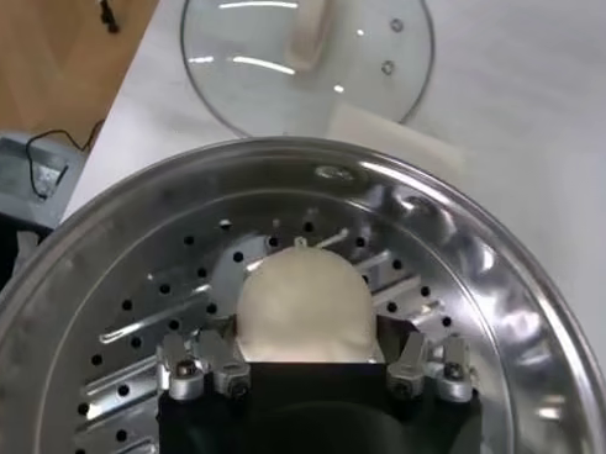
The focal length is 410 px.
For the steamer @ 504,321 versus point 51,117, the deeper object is point 51,117.
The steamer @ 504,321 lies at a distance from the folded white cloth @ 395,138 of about twelve centimetres.
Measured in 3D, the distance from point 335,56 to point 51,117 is one hundred eight centimetres.
